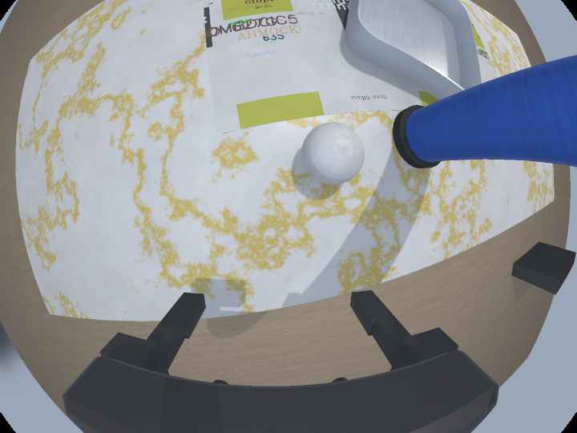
How far from the camera would you say the bin @ x=417, y=41 is? Answer: Approx. 234 millimetres
How far from the camera would you say the ball @ x=332, y=153 is? Answer: Approx. 188 millimetres
How far from the camera would you say the surface at x=333, y=223 is? Answer: Approx. 264 millimetres
How far from the camera would you say the surface at x=382, y=248 is? Answer: Approx. 276 millimetres
How far from the camera would you say the surface at x=522, y=273 is? Answer: Approx. 1020 millimetres
